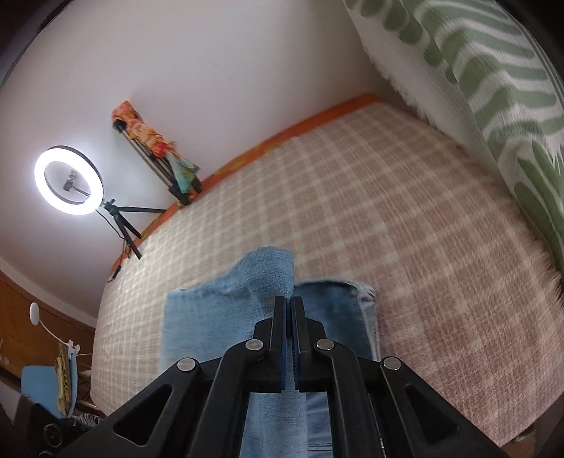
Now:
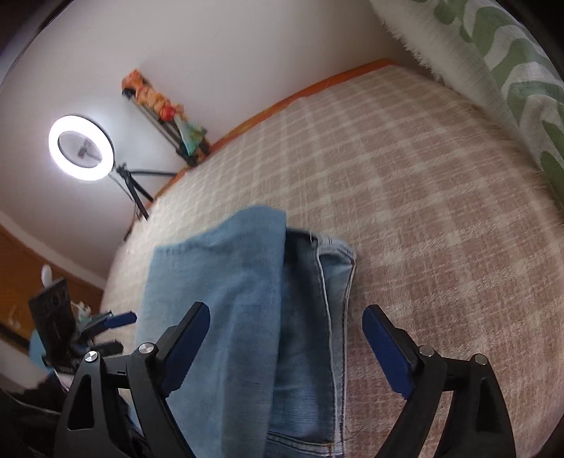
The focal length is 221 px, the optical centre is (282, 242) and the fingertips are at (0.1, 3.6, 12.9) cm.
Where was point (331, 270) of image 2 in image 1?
[363, 308]
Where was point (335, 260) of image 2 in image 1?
[365, 300]
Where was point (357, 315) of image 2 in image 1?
[382, 339]
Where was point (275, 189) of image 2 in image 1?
[287, 233]
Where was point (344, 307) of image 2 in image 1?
[375, 335]
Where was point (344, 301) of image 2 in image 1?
[375, 330]
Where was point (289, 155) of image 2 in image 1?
[294, 199]
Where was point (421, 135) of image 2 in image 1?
[414, 180]
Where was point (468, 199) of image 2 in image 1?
[457, 236]
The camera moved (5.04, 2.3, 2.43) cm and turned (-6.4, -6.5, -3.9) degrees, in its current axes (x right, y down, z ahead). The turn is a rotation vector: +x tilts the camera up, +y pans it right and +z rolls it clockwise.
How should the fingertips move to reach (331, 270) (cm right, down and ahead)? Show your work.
Match in image 1: (363, 308)
Lens distortion: too large to triangulate
Depth ≈ 15.5 cm
Right of the camera = (x - centre x) * depth / focal length = (331 - 282) * 15.5 / 221 = 3.4 cm
Down from the camera = (y - centre y) * depth / focal length = (270 - 242) * 15.5 / 221 = 2.0 cm
From the fingertips = (right, down, depth) - fingertips = (3.4, 2.0, 15.5) - (0.1, 3.6, 12.9) = (3.3, -1.6, 2.6) cm
Between the fingers? no
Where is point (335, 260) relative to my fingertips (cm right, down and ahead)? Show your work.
Match in image 1: (365, 300)
Lens distortion: too large to triangulate
Depth ≈ 15.6 cm
Right of the camera = (x - centre x) * depth / focal length = (335 - 282) * 15.6 / 221 = 3.7 cm
Down from the camera = (y - centre y) * depth / focal length = (260 - 242) * 15.6 / 221 = 1.3 cm
From the fingertips = (right, down, depth) - fingertips = (3.7, 1.3, 15.6) - (0.1, 3.6, 12.9) = (3.6, -2.3, 2.7) cm
Between the fingers? no
